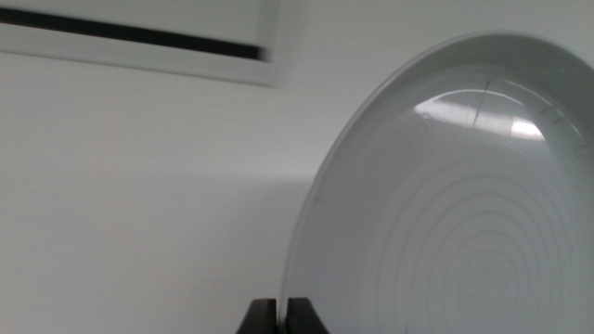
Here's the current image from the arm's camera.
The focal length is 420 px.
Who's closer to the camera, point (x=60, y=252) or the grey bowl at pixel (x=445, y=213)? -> the grey bowl at pixel (x=445, y=213)
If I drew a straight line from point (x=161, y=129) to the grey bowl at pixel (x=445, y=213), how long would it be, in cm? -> 17 cm
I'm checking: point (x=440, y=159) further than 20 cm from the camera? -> nope
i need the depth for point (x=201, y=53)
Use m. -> 0.25 m
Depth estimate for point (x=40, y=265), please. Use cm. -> 21 cm
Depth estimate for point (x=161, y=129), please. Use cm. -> 24 cm
